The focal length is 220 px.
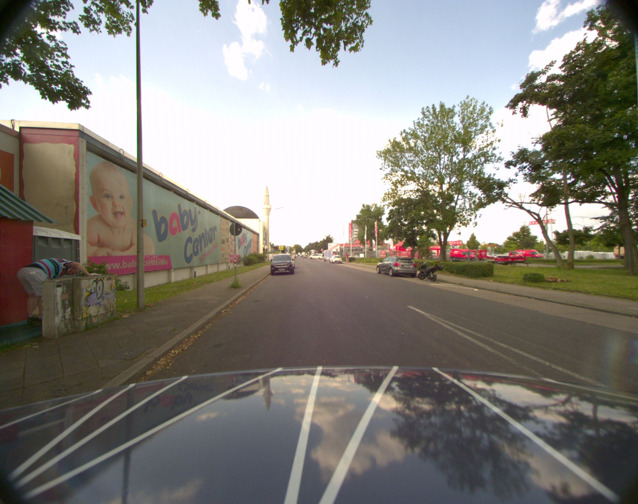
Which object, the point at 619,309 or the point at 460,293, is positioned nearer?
the point at 619,309

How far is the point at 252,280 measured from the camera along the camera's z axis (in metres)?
13.9

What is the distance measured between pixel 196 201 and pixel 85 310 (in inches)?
753

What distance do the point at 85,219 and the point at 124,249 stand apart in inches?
116

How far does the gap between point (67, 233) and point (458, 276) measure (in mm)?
20973

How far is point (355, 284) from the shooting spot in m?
12.1

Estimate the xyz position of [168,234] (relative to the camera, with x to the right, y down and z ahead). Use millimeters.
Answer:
(-11406, -1476, 16805)

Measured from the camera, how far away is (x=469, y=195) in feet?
89.1

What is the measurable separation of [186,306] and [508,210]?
2744 centimetres

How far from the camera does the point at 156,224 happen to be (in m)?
15.4

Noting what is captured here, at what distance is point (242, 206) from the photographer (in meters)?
71.1

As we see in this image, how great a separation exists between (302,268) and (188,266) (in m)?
11.1

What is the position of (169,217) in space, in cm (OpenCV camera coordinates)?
(-1146, -278, 1707)

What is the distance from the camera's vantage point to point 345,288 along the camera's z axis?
10731 millimetres

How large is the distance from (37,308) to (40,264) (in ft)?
4.71

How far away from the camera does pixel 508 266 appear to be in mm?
22968

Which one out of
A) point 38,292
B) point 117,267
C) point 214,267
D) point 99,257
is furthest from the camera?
point 214,267

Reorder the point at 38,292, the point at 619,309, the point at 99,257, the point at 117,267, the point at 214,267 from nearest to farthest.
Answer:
the point at 38,292
the point at 619,309
the point at 99,257
the point at 117,267
the point at 214,267

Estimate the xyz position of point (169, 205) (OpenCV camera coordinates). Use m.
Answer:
(-11.45, -3.73, 17.01)

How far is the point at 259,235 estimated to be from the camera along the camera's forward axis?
58.4m

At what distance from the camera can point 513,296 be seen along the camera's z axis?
896 cm

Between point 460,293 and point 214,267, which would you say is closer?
point 460,293

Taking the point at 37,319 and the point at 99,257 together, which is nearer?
the point at 37,319
